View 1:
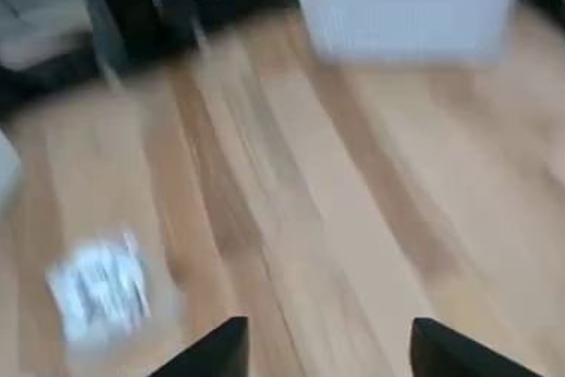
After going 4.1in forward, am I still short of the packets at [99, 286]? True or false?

true

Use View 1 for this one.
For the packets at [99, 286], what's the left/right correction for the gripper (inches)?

left by 6.0

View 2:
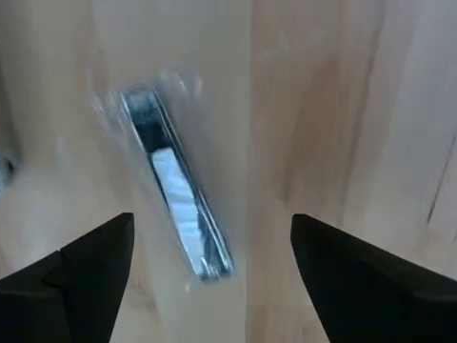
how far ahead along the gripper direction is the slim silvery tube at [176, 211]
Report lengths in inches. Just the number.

0.3

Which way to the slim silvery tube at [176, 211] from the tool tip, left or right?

left

